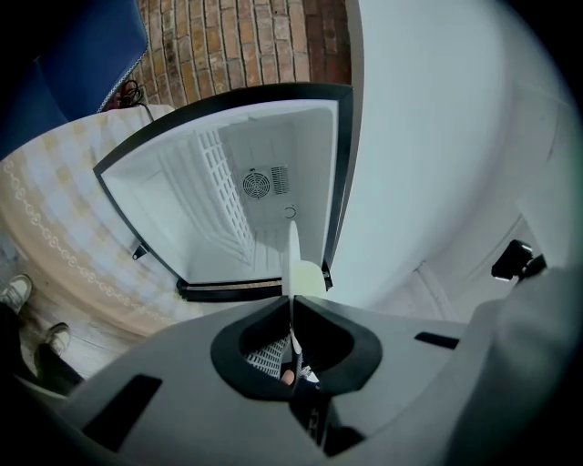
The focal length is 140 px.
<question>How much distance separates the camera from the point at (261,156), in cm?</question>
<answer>34.5</answer>
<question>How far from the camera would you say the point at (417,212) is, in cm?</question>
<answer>70.3</answer>
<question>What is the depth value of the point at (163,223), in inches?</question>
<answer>11.5</answer>
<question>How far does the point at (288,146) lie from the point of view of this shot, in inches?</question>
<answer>13.2</answer>
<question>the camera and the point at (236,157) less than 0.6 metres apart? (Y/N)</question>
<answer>Y</answer>
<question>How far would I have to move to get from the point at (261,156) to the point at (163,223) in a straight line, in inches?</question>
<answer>12.8</answer>
